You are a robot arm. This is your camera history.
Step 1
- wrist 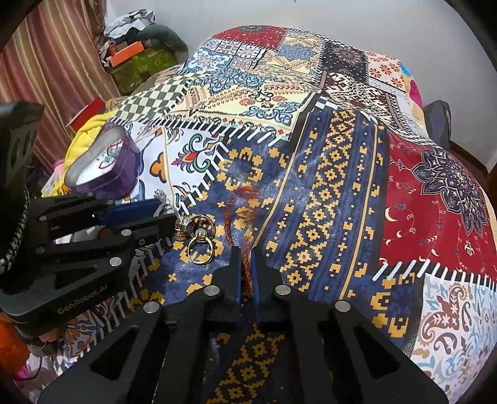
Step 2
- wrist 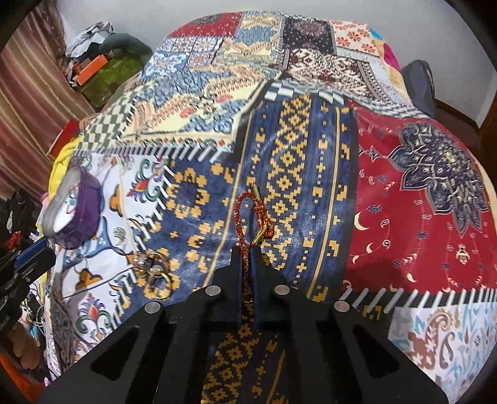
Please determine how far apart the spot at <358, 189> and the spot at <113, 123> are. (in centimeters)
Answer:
31.1 cm
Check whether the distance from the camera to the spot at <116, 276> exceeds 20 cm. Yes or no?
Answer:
no
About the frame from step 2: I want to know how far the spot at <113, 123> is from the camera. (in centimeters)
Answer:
21.9 cm
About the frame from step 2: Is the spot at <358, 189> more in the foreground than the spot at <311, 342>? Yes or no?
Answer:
no
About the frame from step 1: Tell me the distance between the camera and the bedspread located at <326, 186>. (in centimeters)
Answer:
14.5 cm
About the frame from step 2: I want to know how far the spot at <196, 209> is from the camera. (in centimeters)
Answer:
14.9 cm
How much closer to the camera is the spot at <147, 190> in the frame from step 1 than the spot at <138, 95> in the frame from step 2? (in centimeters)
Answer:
4.4 cm
